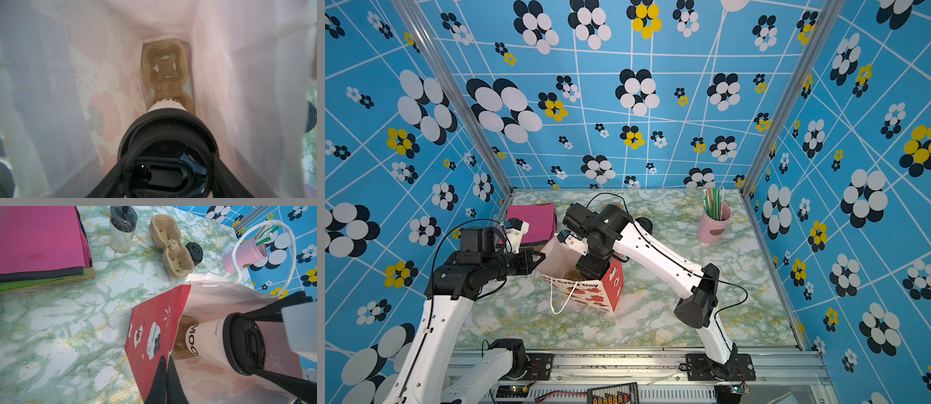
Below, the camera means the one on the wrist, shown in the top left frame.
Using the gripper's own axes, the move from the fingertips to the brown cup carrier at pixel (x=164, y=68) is 0 cm to the left, 2 cm up and 23 cm forward.
